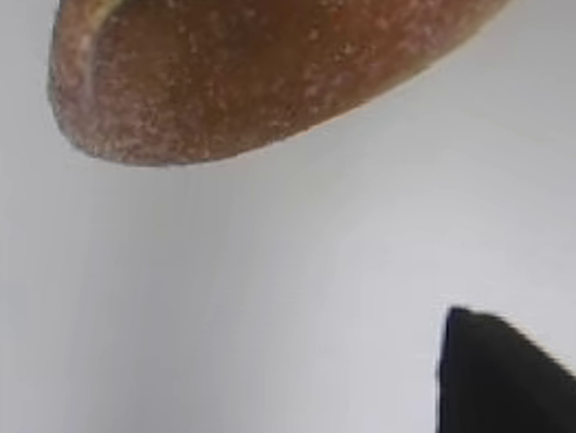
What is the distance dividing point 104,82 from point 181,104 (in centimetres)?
1.9

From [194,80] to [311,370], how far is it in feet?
0.317

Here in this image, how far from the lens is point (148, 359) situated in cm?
29.2

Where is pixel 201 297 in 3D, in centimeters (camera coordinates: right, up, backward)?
(-2.3, -2.2, -28.5)

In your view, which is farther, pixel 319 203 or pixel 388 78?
pixel 319 203

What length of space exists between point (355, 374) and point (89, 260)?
0.078 m

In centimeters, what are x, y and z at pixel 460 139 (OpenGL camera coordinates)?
(4.1, 1.8, -26.2)

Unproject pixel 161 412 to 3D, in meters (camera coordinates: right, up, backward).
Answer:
(-0.034, -0.053, -0.293)

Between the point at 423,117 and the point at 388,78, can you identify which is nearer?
the point at 388,78

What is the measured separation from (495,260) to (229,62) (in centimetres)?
9.0

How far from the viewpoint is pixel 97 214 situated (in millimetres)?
291

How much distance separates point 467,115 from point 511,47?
0.018m

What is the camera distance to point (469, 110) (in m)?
0.260

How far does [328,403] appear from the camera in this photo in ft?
0.916

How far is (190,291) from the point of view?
11.25 inches

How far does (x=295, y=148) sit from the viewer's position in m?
0.273

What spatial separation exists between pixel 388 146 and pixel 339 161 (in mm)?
13

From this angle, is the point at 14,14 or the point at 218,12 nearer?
the point at 218,12

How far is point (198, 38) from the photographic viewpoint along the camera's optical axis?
211 millimetres

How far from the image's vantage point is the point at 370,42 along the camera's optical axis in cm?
20.5

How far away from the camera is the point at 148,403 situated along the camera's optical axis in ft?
0.963
